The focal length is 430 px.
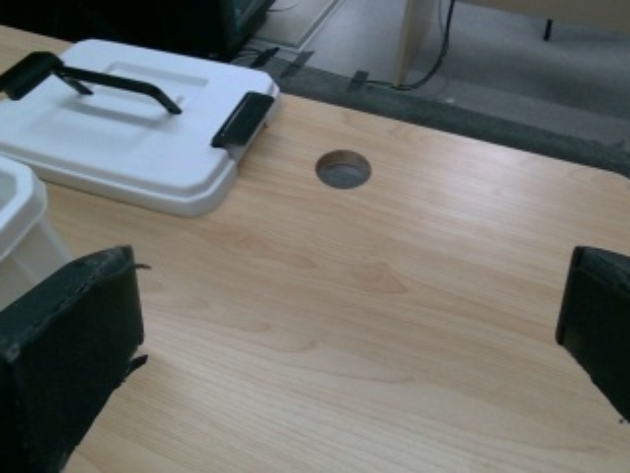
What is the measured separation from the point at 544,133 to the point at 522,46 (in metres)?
0.550

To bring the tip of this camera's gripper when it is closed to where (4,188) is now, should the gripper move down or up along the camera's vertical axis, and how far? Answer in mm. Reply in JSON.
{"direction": "up", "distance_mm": 30}

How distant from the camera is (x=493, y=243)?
0.332 m

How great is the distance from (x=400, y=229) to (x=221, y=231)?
5.54 inches

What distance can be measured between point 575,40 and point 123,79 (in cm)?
201.1

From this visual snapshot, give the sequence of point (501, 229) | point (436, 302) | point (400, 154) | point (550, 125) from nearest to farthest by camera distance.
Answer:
point (436, 302) < point (501, 229) < point (400, 154) < point (550, 125)

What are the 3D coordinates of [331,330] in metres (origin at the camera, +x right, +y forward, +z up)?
(0.011, 0.286, -0.062)

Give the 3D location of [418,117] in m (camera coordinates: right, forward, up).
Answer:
(0.347, 1.436, 0.400)

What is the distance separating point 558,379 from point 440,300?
0.085 meters

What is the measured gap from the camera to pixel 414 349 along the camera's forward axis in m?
0.278

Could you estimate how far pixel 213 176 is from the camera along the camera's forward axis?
33.8 centimetres

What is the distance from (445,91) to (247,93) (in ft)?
4.339

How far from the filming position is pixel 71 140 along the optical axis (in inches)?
14.05

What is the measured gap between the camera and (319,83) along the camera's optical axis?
5.079 ft

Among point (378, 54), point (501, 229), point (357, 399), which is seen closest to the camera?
point (357, 399)

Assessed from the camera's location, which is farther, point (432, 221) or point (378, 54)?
point (378, 54)

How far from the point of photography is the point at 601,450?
0.242 meters

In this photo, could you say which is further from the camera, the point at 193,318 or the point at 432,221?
the point at 432,221

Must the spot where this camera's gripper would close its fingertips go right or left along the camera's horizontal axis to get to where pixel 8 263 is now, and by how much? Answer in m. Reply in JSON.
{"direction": "left", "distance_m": 0.142}

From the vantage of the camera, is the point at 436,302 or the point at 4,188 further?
the point at 436,302

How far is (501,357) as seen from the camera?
0.903ft

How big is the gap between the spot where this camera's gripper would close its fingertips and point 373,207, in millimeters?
244

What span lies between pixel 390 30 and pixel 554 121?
2.502ft

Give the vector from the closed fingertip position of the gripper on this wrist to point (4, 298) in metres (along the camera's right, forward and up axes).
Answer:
(-0.148, 0.078, -0.022)

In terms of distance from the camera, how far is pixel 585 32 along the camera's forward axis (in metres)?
1.807

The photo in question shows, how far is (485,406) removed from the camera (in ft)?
0.841

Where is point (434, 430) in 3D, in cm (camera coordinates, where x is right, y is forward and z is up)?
(6.9, 24.8, -11.3)
